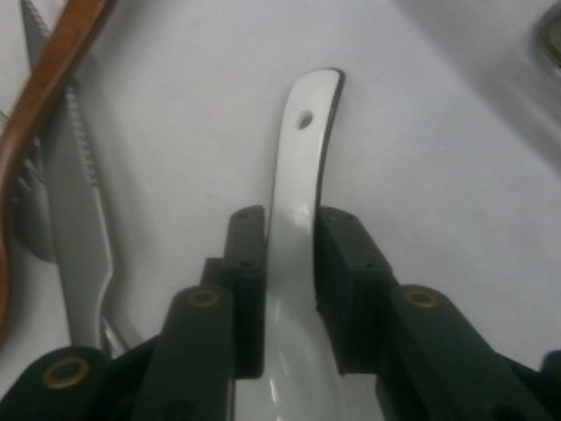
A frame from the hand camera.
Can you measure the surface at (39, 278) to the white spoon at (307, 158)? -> Close to 9.6 cm.
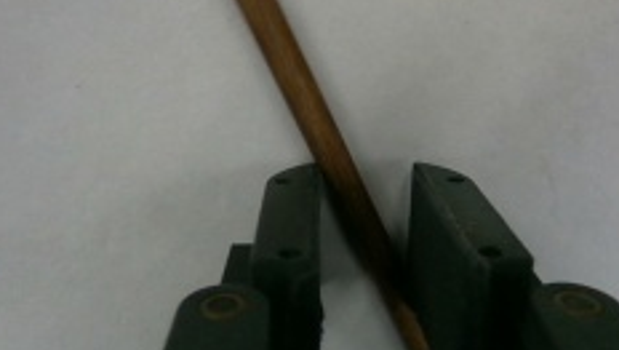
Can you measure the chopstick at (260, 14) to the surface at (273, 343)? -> Close to 5.8 cm.
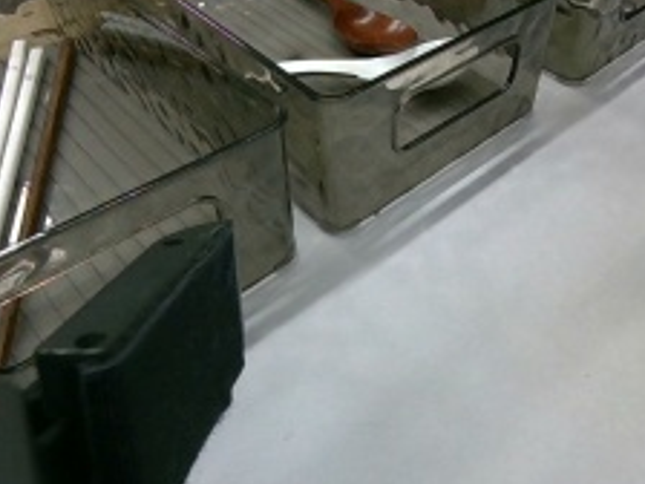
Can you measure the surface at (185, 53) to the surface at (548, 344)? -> Close to 20.1 cm.
